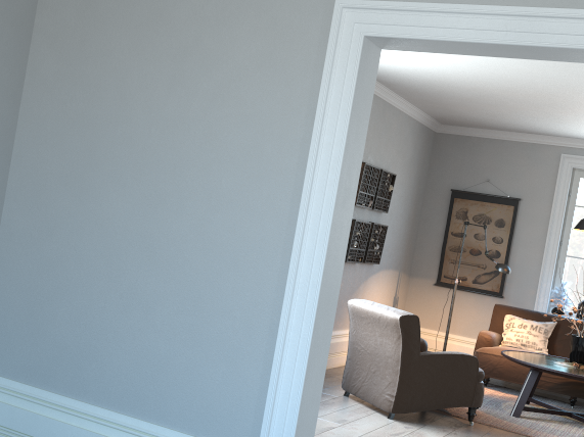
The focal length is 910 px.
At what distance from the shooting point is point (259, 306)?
368 centimetres

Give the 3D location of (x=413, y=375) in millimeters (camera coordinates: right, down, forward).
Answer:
(887, 1153, 6755)

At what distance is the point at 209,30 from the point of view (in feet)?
12.7

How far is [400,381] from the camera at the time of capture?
6.72 meters

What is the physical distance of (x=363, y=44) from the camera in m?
3.59

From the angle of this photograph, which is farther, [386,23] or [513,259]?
[513,259]

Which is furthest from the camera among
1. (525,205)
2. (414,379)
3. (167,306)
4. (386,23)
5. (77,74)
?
(525,205)

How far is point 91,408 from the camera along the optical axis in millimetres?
3944

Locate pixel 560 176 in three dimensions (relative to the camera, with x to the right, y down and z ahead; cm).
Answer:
(294, -47, 1027)

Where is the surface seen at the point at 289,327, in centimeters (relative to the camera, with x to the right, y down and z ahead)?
(-1, 43, 360)

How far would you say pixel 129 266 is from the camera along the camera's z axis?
12.9 feet

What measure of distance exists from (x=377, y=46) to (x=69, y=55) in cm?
144

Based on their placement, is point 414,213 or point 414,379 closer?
point 414,379

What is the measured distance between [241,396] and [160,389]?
1.27 feet

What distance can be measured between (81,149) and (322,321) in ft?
4.51

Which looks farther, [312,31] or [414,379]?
[414,379]

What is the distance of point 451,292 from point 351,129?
7342 mm

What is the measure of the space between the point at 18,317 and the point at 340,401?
3.48 m

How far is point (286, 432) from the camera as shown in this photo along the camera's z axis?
3576 millimetres

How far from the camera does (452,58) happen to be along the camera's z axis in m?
7.01

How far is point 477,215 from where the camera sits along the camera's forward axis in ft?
34.7

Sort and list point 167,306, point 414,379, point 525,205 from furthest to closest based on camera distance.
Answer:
point 525,205, point 414,379, point 167,306

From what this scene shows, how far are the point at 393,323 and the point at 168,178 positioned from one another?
3.27 m
